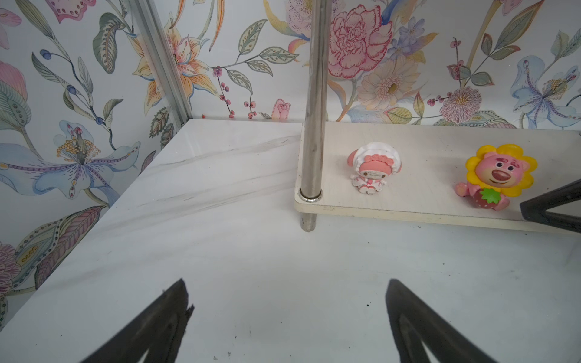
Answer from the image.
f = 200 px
**Question:** Want to know: the whitish round-headed toy @ [374, 168] or the yellow-flower-maned toy @ [498, 175], nearer the gripper tips?
**Answer:** the whitish round-headed toy

